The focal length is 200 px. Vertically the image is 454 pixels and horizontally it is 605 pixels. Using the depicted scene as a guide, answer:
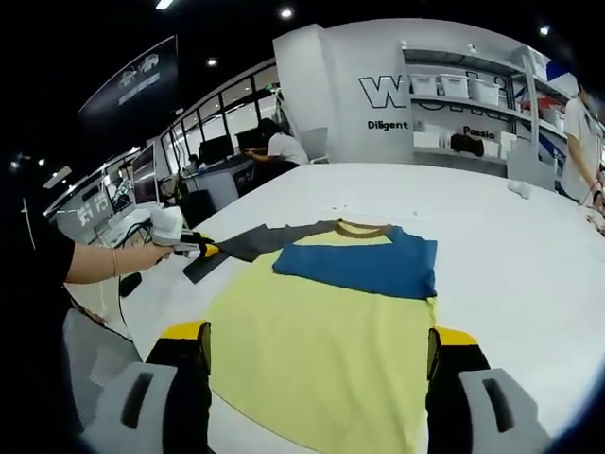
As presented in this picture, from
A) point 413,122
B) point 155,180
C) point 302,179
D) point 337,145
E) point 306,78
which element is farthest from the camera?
point 337,145

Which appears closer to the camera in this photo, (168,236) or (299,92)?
(168,236)

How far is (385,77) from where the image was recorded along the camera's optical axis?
1.775 m

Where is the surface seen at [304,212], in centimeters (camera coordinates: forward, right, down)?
(58.2, -2.6, -7.2)

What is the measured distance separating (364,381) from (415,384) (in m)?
0.060

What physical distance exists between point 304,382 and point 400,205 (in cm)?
49.4

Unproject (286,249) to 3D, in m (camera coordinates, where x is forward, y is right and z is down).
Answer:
(0.422, -0.057, 0.026)

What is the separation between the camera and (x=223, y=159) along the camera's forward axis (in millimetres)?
2568

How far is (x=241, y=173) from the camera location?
2.120 m

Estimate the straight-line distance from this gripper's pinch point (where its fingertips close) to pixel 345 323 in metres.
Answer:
0.142

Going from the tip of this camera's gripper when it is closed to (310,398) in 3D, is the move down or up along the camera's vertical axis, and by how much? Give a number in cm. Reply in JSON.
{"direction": "down", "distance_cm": 12.4}

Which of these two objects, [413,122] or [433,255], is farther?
[413,122]

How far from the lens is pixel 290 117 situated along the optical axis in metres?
2.233

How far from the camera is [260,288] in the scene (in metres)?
0.335

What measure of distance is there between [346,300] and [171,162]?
258.87 inches

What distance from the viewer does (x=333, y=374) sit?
192 mm

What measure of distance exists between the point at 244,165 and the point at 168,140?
4622 mm

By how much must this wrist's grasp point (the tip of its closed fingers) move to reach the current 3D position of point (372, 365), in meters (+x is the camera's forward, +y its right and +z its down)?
(0.064, 0.058, 0.095)

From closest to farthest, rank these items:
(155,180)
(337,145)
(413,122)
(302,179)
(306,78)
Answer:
(155,180) < (302,179) < (413,122) < (306,78) < (337,145)

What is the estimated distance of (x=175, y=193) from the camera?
3.617 metres

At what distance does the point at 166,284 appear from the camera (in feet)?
1.251

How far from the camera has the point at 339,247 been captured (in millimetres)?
397

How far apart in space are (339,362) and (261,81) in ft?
13.353

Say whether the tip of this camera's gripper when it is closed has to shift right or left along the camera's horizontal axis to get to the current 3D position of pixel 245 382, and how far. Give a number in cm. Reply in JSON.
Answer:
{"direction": "left", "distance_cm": 9.7}

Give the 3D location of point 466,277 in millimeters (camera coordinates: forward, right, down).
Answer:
(265, 263, 70)

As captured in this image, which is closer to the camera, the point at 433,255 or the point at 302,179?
the point at 433,255

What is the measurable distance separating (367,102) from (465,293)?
2.615 meters
